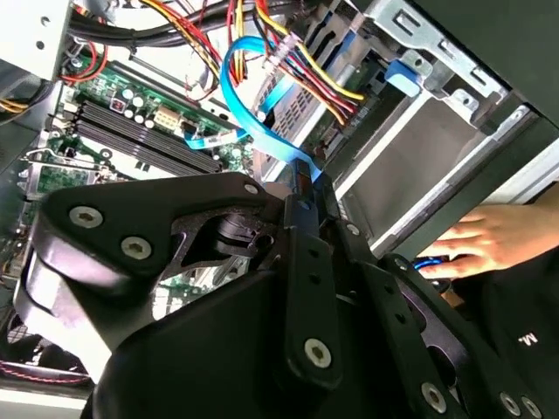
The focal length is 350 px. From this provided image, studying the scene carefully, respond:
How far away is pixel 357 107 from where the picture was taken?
0.551ft

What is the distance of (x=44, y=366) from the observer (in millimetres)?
312

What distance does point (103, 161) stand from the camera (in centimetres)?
33.6

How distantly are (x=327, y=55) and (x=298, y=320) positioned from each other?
0.588 ft

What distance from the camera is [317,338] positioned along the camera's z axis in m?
0.068

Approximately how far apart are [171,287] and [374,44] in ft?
1.315

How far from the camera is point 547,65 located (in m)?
0.151

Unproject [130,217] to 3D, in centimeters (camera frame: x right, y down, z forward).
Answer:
(-3.4, 0.2, 7.8)

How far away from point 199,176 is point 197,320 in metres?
0.050

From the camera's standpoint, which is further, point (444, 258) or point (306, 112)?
point (444, 258)

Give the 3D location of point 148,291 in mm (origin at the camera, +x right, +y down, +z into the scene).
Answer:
(-27, 17, 71)

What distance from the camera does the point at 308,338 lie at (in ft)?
0.221

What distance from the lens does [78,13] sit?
8.01 inches

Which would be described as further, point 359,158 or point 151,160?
point 151,160

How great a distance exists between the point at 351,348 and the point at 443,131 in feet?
0.653

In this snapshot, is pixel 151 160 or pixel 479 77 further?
pixel 151 160

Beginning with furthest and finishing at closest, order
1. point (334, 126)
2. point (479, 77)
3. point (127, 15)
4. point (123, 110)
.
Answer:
point (123, 110) > point (127, 15) > point (334, 126) > point (479, 77)

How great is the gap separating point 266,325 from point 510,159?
171mm

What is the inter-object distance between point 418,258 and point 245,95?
318 mm

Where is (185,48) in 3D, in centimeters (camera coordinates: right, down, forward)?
(-7.7, -13.2, 28.5)

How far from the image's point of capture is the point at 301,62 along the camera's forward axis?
0.504 ft

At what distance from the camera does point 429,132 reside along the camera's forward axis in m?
0.247

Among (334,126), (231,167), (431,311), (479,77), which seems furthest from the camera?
(231,167)
